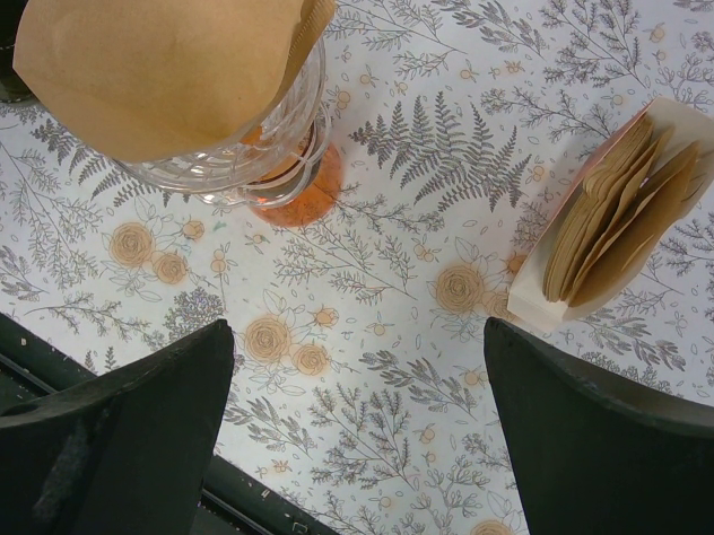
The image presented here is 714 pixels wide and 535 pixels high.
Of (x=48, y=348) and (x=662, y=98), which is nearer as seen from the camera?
(x=662, y=98)

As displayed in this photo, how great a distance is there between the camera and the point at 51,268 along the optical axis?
39.3cm

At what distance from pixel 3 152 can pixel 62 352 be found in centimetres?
18.8

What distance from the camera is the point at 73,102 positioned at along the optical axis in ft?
0.51

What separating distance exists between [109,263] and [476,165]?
1.098ft

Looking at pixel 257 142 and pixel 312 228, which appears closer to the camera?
pixel 257 142

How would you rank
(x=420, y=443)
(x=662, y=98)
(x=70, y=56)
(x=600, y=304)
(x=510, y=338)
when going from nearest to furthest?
(x=510, y=338) < (x=70, y=56) < (x=662, y=98) < (x=600, y=304) < (x=420, y=443)

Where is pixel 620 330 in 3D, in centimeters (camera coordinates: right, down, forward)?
(22.7, 5.4, 37.6)

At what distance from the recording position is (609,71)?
384 mm

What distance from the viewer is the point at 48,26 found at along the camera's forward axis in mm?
166

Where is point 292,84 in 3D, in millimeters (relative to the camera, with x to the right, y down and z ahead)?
(-24, -67, 162)

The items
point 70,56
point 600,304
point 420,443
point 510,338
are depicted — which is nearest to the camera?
point 510,338

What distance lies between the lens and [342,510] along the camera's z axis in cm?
37.7

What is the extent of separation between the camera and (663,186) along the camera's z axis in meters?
0.29

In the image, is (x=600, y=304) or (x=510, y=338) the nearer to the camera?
(x=510, y=338)

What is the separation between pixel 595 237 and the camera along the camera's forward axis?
1.024 ft

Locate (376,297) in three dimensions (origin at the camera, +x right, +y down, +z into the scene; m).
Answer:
(0.017, 0.026, 0.383)

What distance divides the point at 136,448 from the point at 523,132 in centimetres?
38.6

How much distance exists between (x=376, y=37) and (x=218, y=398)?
1.182 feet

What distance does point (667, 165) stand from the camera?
29.7 centimetres

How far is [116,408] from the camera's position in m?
0.08

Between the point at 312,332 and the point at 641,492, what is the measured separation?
0.33 meters

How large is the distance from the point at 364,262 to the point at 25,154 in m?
0.32
